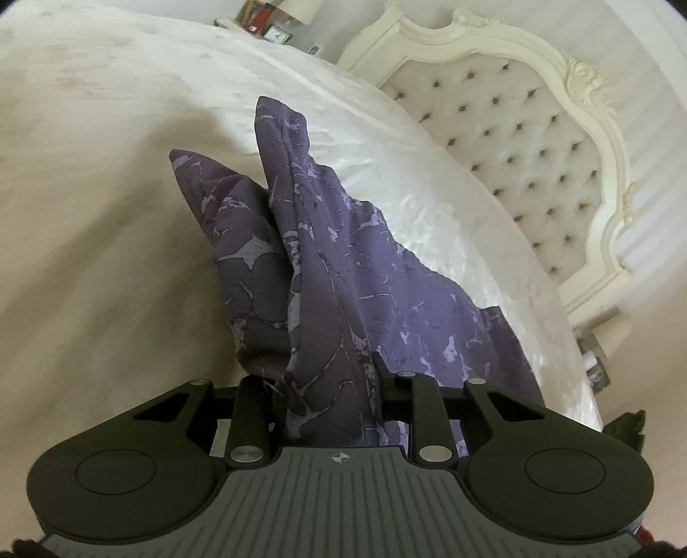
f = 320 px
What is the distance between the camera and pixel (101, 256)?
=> Approx. 152 millimetres
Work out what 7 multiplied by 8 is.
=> 7 multiplied by 8 is 56.
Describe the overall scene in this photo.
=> A black gripper holds up a bunched piece of dark purple-grey patterned fabric over a bed with a pale cover. Behind it is an ornate cream headboard with button tufting, and there are lamps on either side of the bed. The view is tilted.
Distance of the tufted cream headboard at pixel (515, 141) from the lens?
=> Approx. 1121 millimetres
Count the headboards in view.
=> One.
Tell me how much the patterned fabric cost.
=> Can't tell from the photo.
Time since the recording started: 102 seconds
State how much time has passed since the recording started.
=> 102 seconds have passed since the recording started.
